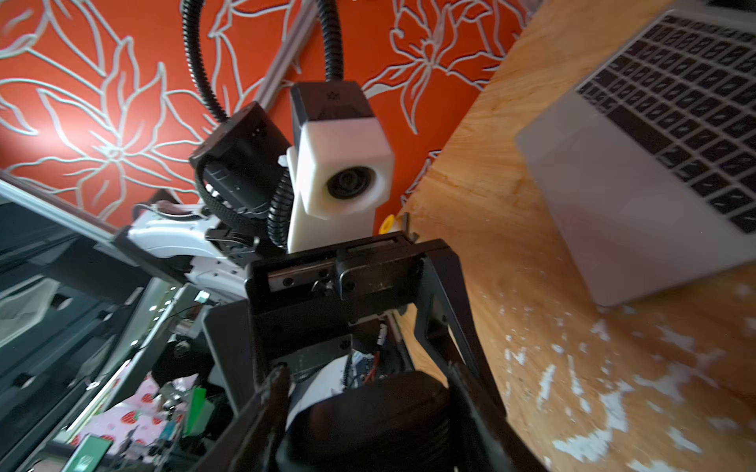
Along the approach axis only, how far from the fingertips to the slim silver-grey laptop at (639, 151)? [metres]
Approximately 0.204 metres.
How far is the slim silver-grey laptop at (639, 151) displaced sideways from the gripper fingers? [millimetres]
263 millimetres to the right.
